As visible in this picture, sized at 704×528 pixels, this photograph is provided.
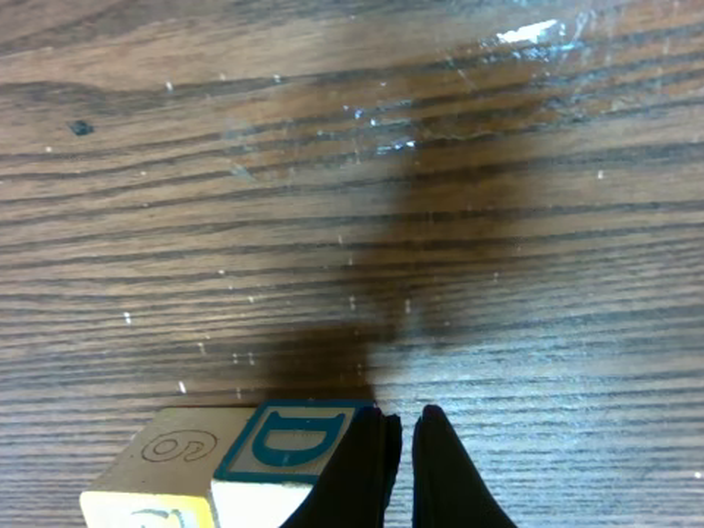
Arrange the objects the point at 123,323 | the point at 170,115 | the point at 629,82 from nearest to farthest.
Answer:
1. the point at 629,82
2. the point at 170,115
3. the point at 123,323

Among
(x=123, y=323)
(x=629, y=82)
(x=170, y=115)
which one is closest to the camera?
(x=629, y=82)

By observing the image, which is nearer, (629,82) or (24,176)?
(629,82)

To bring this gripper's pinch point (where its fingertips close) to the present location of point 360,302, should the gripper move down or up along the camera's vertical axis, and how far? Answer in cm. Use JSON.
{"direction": "up", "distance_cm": 2.5}

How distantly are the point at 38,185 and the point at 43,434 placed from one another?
0.075 m

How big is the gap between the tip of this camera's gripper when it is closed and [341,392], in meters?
0.027

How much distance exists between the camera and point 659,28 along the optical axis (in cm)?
8.2

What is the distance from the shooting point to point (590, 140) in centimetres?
9.0

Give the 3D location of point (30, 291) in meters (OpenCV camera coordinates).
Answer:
(-0.083, 0.007, 0.130)

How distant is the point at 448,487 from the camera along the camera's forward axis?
6.4cm

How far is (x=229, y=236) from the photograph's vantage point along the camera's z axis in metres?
0.113

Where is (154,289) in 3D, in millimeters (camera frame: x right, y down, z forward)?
(-49, 6, 122)

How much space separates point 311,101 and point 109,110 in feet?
0.153

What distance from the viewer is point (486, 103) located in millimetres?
92

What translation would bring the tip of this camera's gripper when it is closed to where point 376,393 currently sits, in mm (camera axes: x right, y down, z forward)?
(0, -2, 23)

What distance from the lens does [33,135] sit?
4.55 inches

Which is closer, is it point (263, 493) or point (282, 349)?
point (263, 493)

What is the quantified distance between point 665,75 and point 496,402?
0.254 ft

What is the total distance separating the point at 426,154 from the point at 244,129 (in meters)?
0.039

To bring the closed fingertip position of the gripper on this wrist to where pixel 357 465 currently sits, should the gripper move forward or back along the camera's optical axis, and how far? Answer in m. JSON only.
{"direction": "back", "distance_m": 0.023}

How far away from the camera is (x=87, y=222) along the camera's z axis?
0.393ft

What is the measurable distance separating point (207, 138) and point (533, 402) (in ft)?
0.314

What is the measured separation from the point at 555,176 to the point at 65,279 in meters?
0.120

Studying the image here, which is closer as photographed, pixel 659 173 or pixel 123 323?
pixel 659 173

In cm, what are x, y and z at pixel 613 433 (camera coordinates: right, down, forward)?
(6.2, 4.0, 10.8)

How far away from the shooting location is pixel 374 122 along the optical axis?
0.321 ft

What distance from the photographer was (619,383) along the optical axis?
10.4 cm
